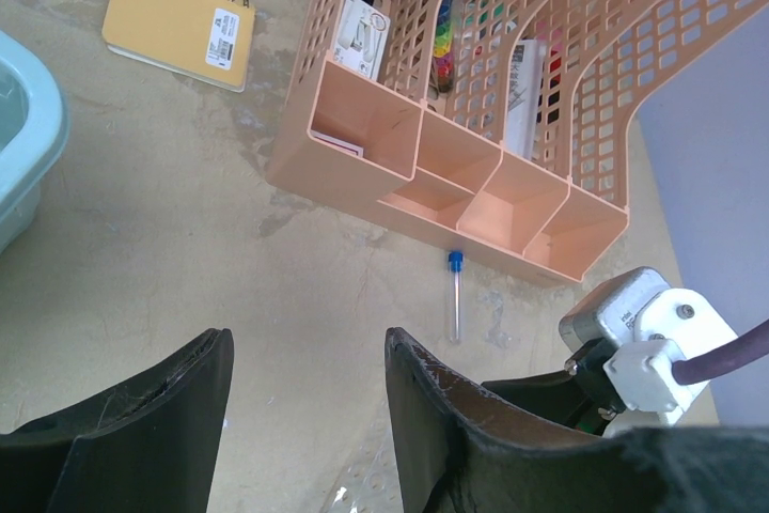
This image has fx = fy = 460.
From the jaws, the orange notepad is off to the left as seen in the photo.
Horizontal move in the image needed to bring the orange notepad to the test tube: right.
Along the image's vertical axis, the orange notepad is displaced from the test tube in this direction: up.
